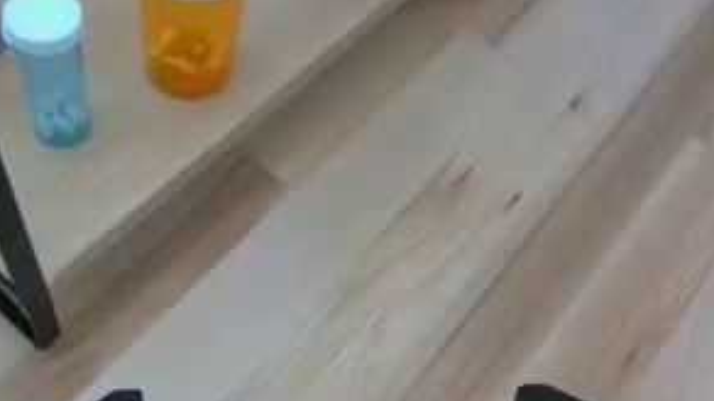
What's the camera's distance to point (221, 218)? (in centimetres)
roughly 36.1 cm
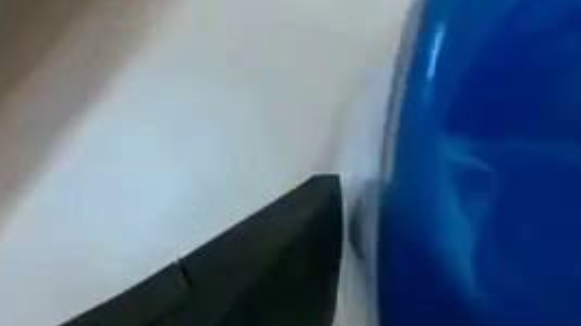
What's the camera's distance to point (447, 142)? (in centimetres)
roughly 7.2 cm
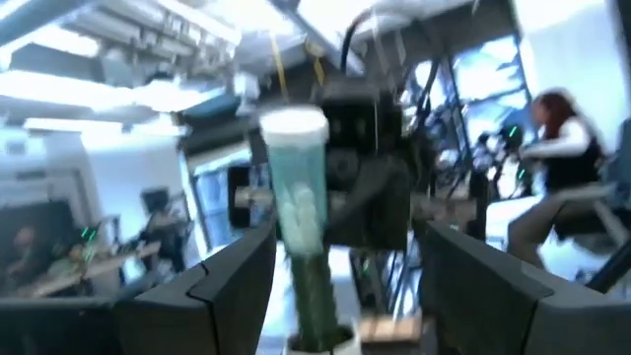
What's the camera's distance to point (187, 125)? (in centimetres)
roughly 521.8 cm
